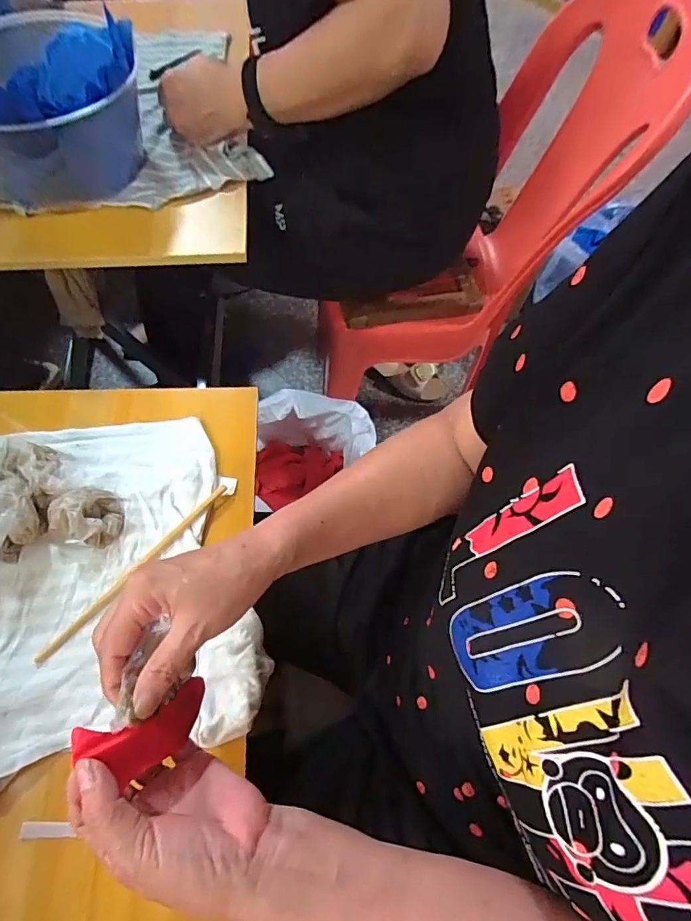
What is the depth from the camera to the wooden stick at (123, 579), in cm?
43.3
